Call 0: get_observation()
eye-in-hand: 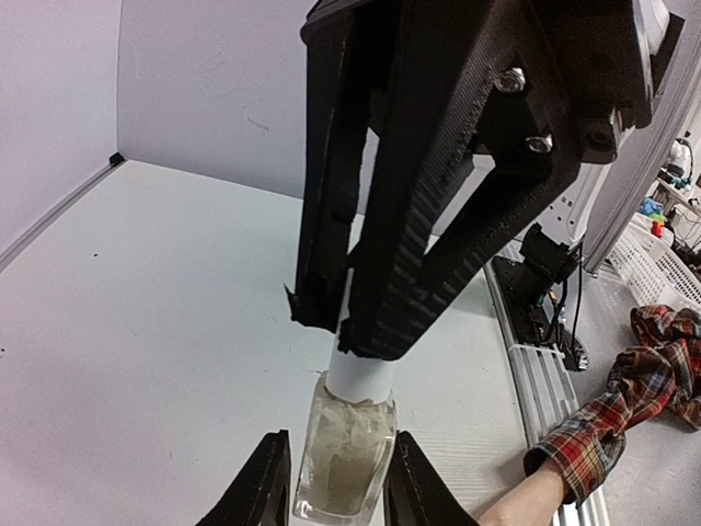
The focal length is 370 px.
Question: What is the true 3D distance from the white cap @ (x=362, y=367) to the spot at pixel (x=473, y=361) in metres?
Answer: 0.424 metres

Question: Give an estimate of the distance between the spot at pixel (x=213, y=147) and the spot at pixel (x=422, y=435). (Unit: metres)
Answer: 0.592 metres

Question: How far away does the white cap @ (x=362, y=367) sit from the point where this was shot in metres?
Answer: 0.079 metres

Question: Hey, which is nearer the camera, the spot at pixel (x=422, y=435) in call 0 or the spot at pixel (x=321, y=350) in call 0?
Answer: The spot at pixel (x=422, y=435) in call 0

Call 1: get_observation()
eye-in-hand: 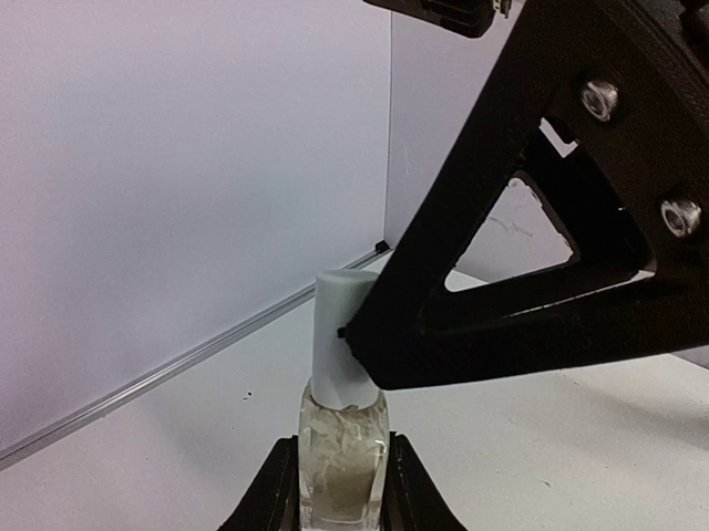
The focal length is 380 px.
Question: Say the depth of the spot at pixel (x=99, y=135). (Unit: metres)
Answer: 0.343 metres

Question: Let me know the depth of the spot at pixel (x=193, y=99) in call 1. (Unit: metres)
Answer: 0.417 metres

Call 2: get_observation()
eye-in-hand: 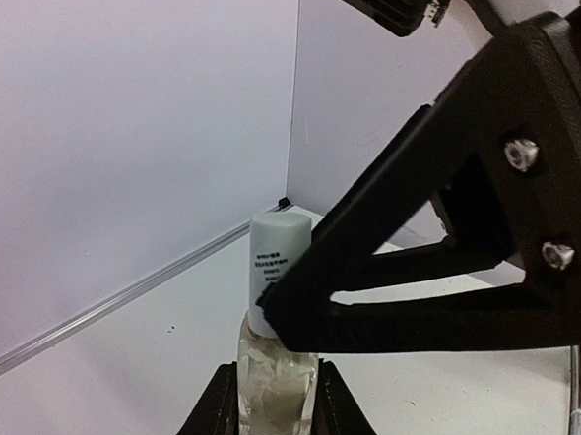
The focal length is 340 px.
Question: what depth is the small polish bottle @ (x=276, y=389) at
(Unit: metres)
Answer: 0.074 metres

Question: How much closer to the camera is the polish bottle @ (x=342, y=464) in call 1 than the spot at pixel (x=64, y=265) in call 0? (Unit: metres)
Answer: 0.329 metres

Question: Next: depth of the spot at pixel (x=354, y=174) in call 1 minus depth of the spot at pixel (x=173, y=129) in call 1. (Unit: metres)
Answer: 0.298 metres

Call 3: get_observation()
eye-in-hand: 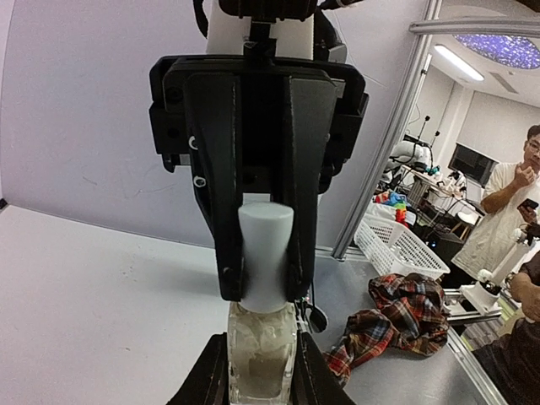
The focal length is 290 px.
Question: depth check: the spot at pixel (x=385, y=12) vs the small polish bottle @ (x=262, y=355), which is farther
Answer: The spot at pixel (x=385, y=12)

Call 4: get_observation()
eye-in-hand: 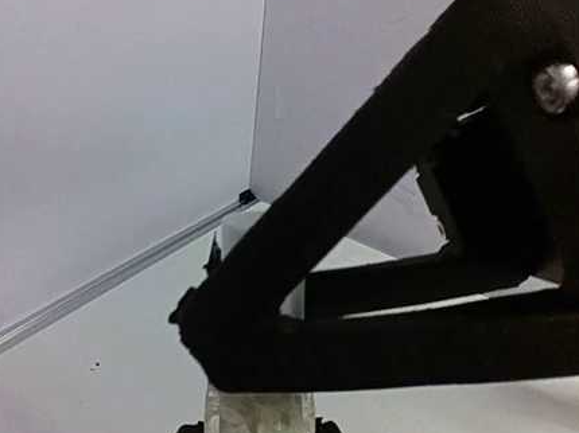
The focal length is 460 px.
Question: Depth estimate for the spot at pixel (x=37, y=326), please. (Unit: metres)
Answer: 0.524 metres

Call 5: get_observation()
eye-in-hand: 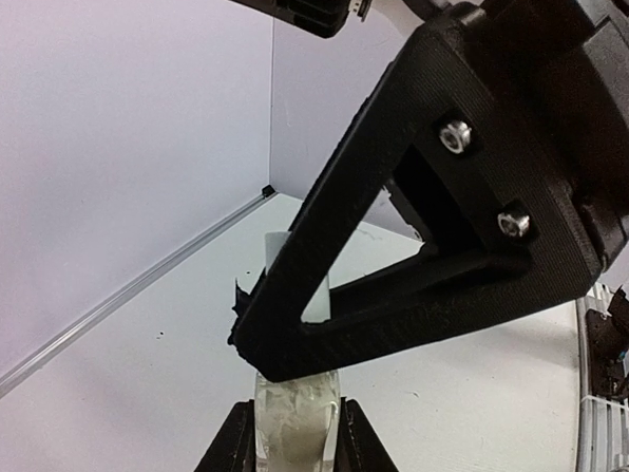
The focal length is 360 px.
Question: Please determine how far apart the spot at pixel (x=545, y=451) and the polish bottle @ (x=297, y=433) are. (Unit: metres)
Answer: 0.468 metres

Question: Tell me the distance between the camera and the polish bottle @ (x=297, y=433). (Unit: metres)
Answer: 0.075 metres

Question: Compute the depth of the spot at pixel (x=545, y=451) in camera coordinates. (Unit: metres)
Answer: 0.343 metres

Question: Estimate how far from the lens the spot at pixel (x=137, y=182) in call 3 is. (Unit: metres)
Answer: 0.679 metres

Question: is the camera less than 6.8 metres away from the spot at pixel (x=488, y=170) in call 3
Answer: Yes

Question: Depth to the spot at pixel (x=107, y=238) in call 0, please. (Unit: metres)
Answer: 0.465 metres

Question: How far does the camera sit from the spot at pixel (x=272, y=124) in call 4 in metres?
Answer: 0.835 metres

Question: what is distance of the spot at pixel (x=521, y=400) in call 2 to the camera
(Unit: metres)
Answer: 0.366 metres

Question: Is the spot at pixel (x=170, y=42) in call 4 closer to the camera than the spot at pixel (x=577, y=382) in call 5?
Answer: No

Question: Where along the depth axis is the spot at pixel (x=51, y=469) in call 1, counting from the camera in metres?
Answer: 0.297 metres

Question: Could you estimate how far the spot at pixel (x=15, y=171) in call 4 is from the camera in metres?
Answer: 0.463 metres

